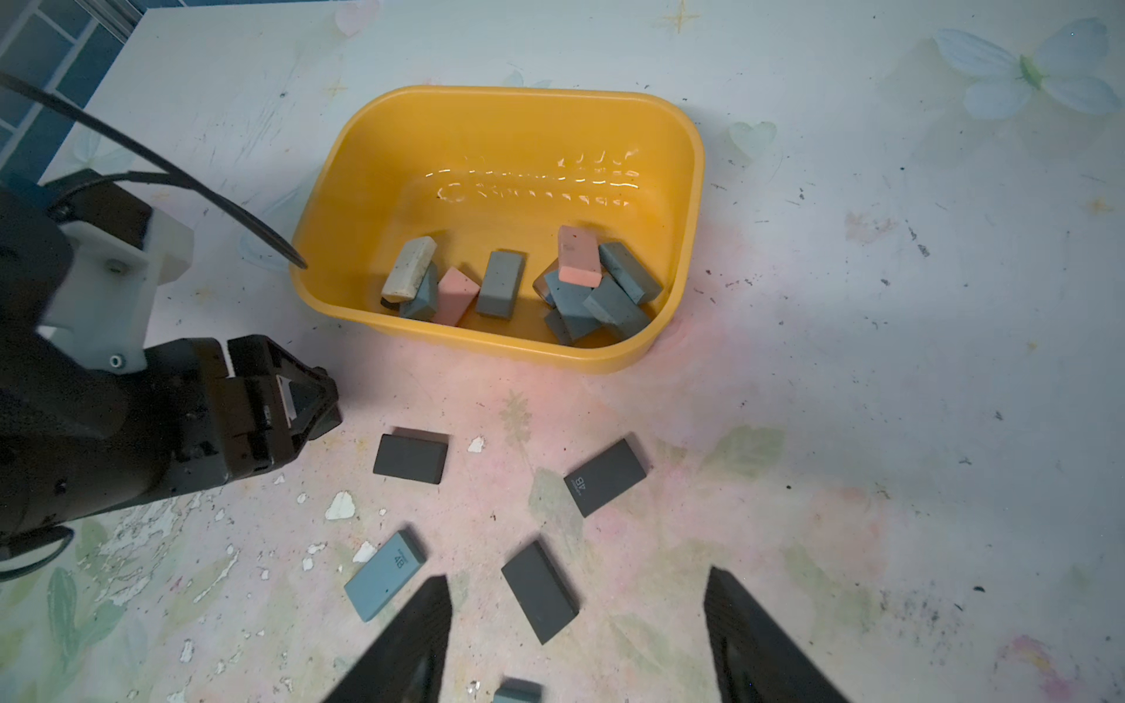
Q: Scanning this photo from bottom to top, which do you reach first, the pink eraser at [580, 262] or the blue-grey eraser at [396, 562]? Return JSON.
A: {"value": "the blue-grey eraser"}
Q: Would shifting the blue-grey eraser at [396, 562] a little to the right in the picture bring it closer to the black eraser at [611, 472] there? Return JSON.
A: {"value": "yes"}
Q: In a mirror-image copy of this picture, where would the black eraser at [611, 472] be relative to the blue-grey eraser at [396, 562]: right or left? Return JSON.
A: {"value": "left"}
